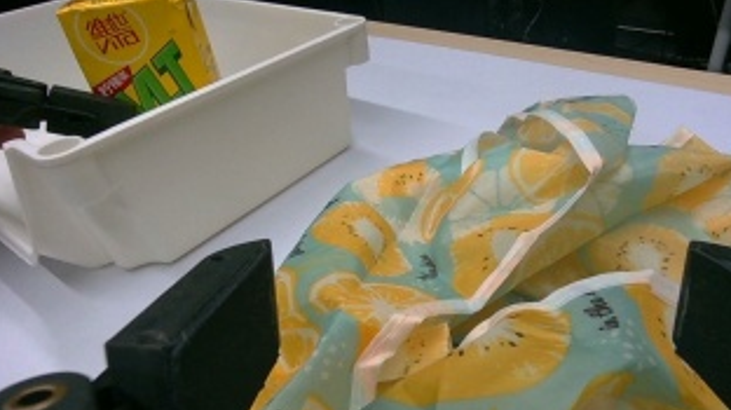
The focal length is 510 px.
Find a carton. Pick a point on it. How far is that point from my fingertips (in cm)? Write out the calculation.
Where the fingertips would meet: at (470, 263), depth ~ 11.2 cm
Carton: at (139, 33), depth ~ 28.3 cm
Ahead = object depth - fingertip depth = 28.3 - 11.2 = 17.1 cm
Right of the fingertips ~ -17.1 cm
Down from the fingertips ~ -11.8 cm
Straight-line distance = sqrt(ahead**2 + right**2 + down**2) = sqrt(17.1**2 + (-17.1)**2 + (-11.8)**2) = 26.9 cm
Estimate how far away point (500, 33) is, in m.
1.724
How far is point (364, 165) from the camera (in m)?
0.331
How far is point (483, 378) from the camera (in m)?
0.095
